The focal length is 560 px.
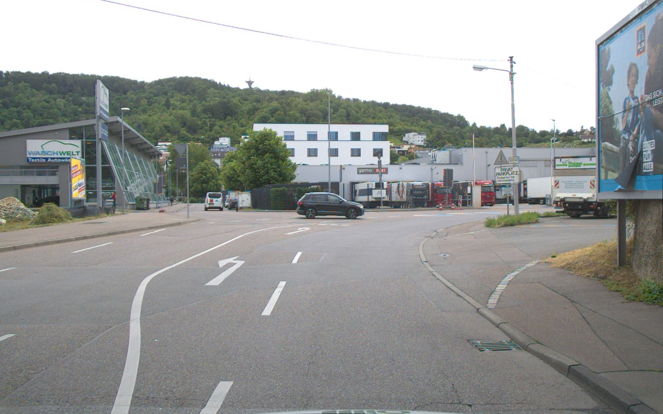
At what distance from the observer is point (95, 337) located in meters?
6.11

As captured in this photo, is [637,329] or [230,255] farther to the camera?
[230,255]

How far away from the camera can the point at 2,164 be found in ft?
186

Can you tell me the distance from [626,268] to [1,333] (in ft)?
30.1

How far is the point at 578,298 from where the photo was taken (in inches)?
320

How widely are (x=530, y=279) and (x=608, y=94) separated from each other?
11.3 ft

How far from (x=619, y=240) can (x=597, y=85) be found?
301 centimetres

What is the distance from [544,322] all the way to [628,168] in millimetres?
3314

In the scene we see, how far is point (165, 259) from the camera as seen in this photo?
1397cm

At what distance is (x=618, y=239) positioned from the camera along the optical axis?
1123 cm

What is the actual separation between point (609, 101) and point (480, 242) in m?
9.77

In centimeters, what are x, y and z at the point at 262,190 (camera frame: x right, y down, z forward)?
(-707, -119, 5314)

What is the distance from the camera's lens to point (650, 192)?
8.26 meters

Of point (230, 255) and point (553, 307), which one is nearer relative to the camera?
point (553, 307)

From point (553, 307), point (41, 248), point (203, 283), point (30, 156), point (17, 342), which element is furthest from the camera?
point (30, 156)

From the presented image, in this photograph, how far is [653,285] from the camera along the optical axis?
24.9 feet

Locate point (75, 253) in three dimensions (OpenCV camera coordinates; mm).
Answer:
(-7224, 1309, 15391)

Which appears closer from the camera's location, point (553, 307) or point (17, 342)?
point (17, 342)

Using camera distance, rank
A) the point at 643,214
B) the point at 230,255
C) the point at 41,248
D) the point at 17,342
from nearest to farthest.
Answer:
1. the point at 17,342
2. the point at 643,214
3. the point at 230,255
4. the point at 41,248

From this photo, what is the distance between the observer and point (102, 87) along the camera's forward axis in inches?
1729

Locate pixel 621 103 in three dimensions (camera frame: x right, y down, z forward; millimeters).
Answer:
(4795, -1611, 9386)

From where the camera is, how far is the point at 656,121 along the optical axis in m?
8.13

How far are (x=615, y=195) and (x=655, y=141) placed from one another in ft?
5.34
